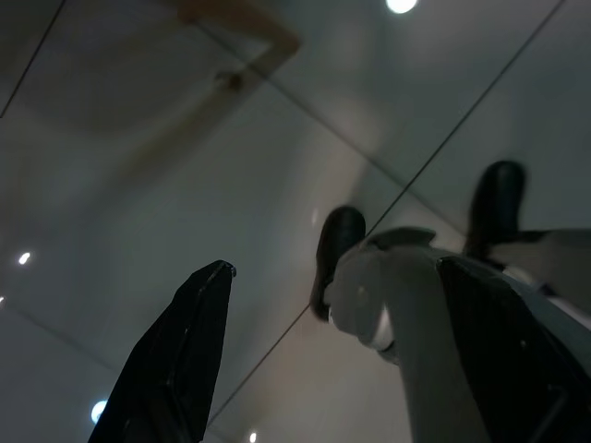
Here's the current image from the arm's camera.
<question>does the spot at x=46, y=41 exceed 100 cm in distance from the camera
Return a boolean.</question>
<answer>false</answer>
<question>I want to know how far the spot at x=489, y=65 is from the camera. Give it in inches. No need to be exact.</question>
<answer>22 in</answer>
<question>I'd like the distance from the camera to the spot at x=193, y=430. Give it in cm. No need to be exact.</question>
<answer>8 cm</answer>
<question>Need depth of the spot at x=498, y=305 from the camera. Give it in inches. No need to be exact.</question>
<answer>3 in</answer>
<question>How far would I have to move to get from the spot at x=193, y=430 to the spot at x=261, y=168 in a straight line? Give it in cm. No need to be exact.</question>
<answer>51 cm</answer>
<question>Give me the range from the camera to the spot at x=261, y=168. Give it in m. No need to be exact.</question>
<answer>0.57 m</answer>
